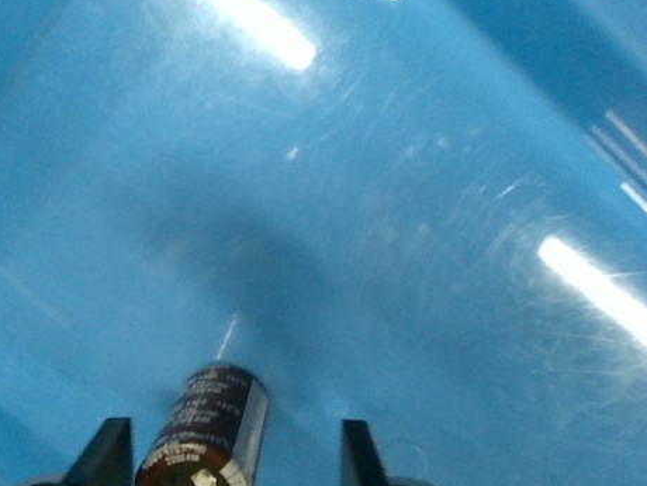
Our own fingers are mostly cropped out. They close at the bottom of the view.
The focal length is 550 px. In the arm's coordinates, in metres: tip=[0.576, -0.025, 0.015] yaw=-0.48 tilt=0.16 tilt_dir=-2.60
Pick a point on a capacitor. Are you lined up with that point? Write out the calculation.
Capacitor: pixel (210, 452)
Where the gripper would land: (234, 464)
Offset right in the picture ≈ -0.002 m
Offset up in the picture ≈ 0.021 m
Picture right, in the arm's axes = (cos(yaw), sin(yaw)) = (cos(-0.48), sin(-0.48)) = (0.887, -0.462)
Picture up, in the arm's axes = (-sin(yaw), cos(yaw)) = (0.462, 0.887)
Move = offset right × picture right + offset up × picture up = -0.002 × (0.887, -0.462) + 0.021 × (0.462, 0.887) = (0.008, 0.020) m
New position = tip + move = (0.576, -0.025) + (0.008, 0.020) = (0.584, -0.005) m
Length of the move = √(0.008² + 0.020²) = 0.022 m
Lined up (within 0.02 m)? 0.022 ≥ 0.02, so no
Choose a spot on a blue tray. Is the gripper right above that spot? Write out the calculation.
Blue tray: pixel (447, 196)
Where the gripper would land: (234, 464)
Offset right in the picture ≈ 0.063 m
Offset up in the picture ≈ 0.079 m
Picture right, in the arm's axes = (cos(yaw), sin(yaw)) = (cos(-0.48), sin(-0.48)) = (0.887, -0.462)
Picture up, in the arm's axes = (-sin(yaw), cos(yaw)) = (0.462, 0.887)
Move = offset right × picture right + offset up × picture up = 0.063 × (0.887, -0.462) + 0.079 × (0.462, 0.887) = (0.092, 0.041) m
New position = tip + move = (0.576, -0.025) + (0.092, 0.041) = (0.668, 0.016) m
Length of the move = √(0.092² + 0.041²) = 0.101 m
Lined up (within 0.02 m)? 0.101 ≥ 0.02, so no
